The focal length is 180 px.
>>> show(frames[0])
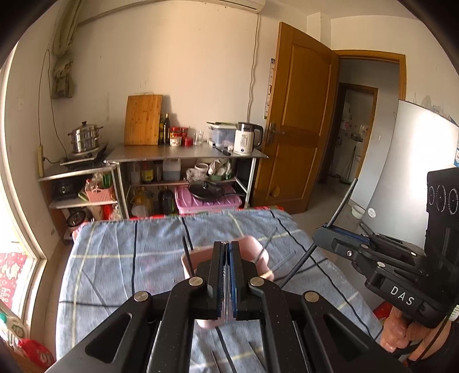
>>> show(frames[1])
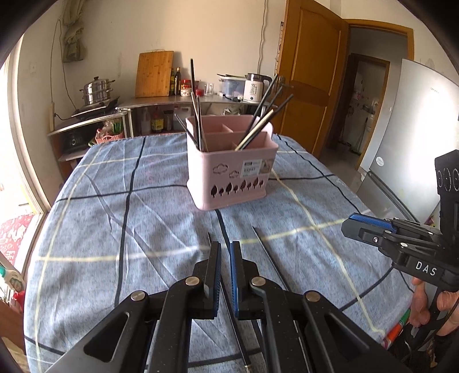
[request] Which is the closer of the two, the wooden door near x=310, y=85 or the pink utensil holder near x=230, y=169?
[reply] pink utensil holder
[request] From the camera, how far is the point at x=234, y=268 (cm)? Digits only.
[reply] 9.1
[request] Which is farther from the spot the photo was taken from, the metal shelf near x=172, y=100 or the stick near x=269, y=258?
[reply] metal shelf
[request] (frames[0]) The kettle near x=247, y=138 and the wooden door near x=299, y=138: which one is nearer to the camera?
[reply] kettle
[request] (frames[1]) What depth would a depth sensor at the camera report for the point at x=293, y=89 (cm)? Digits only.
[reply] 124.8
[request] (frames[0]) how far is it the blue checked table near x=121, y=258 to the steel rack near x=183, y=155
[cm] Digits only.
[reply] 91.9
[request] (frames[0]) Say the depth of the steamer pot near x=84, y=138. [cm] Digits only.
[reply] 91.0
